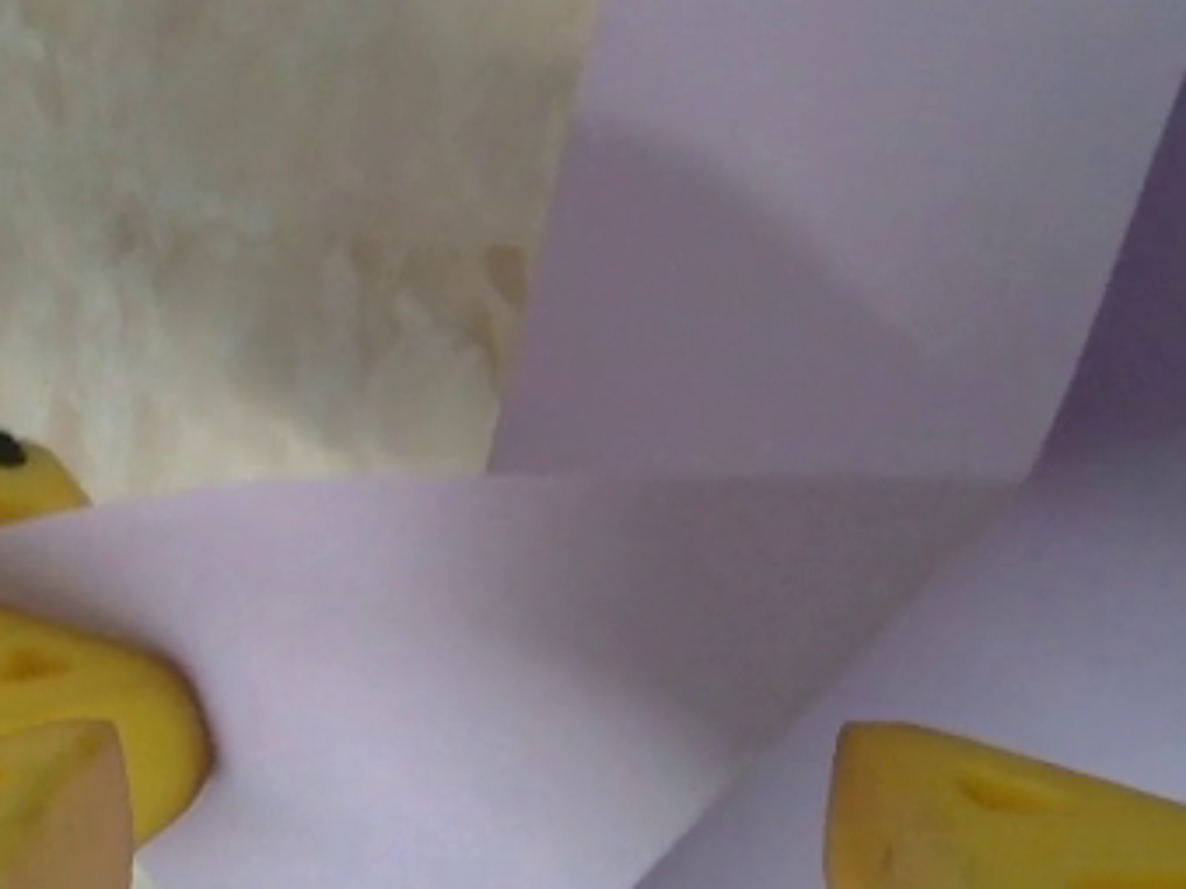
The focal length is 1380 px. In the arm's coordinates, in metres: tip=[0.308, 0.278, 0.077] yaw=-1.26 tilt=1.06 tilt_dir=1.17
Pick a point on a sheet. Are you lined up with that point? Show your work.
Sheet: at (505, 645)
Where the gripper would land if lowered vertically: (710, 755)
Error right in the picture ≈ -0.012 m
Error up in the picture ≈ 0.008 m
Picture right, in the arm's axes = (cos(yaw), sin(yaw)) = (cos(-1.26), sin(-1.26)) = (0.306, -0.952)
Picture up, in the arm's axes = (-sin(yaw), cos(yaw)) = (0.952, 0.306)
Move = error right * picture right + error up * picture up = -0.012 * (0.306, -0.952) + 0.008 * (0.952, 0.306) = (0.004, 0.014) m
Goal = tip + move = (0.308, 0.278) + (0.004, 0.014) = (0.312, 0.292) m
Length of the move = sqrt(0.004^2 + 0.014^2) = 0.015 m
Lined up (within 0.02 m)? 0.015 < 0.02, so yes
